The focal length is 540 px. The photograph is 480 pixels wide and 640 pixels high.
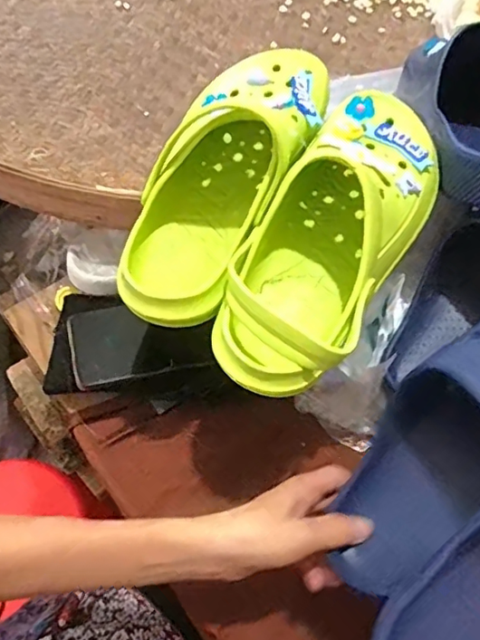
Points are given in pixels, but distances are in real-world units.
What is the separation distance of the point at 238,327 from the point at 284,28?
54.5cm

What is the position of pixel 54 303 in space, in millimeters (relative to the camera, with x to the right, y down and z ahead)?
(-202, -17, 582)

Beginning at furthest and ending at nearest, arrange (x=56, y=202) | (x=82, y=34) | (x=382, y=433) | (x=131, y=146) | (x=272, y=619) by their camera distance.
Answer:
(x=82, y=34) > (x=131, y=146) > (x=56, y=202) > (x=272, y=619) > (x=382, y=433)

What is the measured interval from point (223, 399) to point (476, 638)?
0.31 meters

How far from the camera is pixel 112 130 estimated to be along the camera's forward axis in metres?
0.65

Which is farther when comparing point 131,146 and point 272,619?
point 131,146

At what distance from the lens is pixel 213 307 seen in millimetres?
414

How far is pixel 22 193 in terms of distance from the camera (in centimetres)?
52.0

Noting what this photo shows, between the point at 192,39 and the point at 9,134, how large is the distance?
0.28 m

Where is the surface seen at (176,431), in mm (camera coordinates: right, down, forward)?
(-63, 110, 526)

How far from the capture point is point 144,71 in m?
0.71

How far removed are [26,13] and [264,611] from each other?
815mm

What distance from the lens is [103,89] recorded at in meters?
0.69

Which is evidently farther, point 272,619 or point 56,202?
point 56,202

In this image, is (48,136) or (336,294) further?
(48,136)

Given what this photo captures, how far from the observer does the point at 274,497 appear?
1.293ft

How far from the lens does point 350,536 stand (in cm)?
38.9

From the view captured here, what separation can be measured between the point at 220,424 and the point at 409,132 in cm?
31.4

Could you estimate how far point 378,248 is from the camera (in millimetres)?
408

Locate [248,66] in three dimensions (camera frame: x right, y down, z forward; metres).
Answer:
(0.007, -0.227, 0.499)

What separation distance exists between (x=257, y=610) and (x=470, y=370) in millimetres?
275

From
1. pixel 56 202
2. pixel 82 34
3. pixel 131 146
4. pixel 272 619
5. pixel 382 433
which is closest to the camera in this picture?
pixel 382 433

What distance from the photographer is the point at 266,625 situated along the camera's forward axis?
0.45m
